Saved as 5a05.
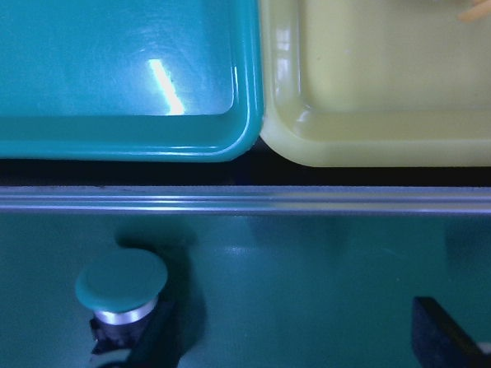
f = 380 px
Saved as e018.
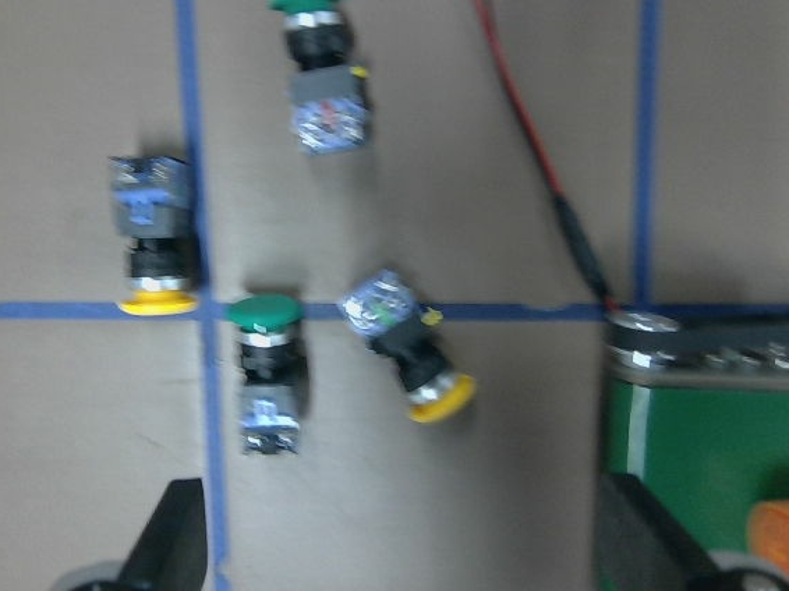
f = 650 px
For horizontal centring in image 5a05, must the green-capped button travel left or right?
right
